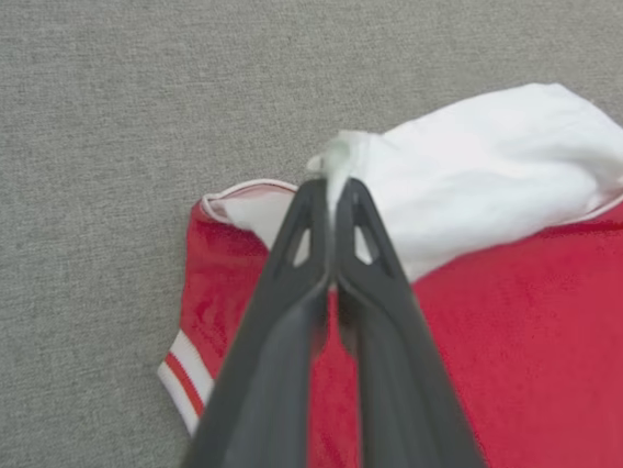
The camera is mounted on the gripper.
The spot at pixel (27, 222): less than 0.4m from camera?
yes
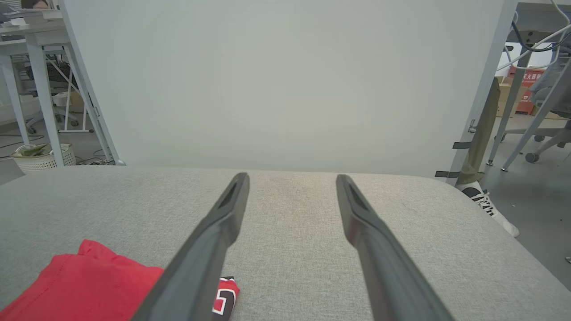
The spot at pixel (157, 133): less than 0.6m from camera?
no
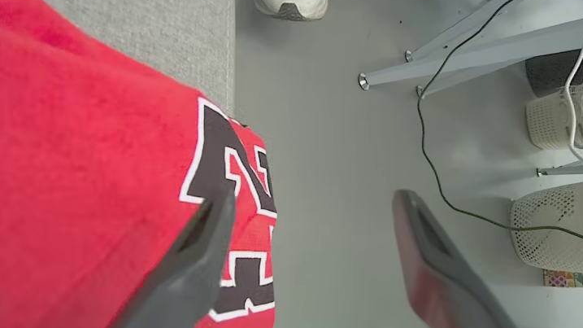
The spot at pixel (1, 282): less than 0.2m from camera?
yes
